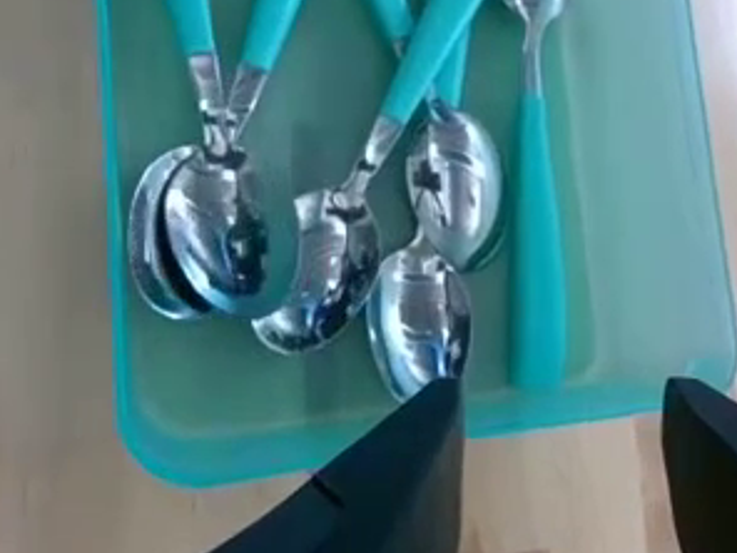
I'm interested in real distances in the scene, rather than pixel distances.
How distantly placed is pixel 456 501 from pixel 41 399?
18.4 cm

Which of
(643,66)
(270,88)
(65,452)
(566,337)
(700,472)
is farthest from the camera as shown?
(643,66)

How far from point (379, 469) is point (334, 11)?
238mm

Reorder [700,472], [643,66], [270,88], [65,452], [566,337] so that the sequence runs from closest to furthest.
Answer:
[700,472], [65,452], [270,88], [566,337], [643,66]

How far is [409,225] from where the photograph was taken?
11.24 inches

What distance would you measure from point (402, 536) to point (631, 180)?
11.16 inches

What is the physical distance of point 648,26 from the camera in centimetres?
33.8

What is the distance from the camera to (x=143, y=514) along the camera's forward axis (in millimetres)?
251

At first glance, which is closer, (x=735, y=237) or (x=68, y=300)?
(x=68, y=300)

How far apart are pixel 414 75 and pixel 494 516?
156 mm

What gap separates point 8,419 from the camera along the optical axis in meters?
0.244

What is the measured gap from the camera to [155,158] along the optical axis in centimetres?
26.5

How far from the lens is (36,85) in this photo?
25.9cm

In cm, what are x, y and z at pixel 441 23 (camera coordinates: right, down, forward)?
(2.6, -8.6, 27.6)

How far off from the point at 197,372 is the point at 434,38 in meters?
0.133

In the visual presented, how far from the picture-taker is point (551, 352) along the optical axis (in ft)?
0.947

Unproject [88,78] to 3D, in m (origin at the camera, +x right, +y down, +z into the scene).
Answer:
(-0.083, -0.060, 0.264)

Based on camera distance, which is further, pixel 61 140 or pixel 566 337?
pixel 566 337

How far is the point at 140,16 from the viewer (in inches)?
10.62

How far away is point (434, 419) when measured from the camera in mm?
91

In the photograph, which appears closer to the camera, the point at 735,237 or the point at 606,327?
the point at 606,327

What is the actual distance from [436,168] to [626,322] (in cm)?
10.1

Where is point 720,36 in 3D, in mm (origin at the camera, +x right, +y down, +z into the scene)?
(162, -111, 352)
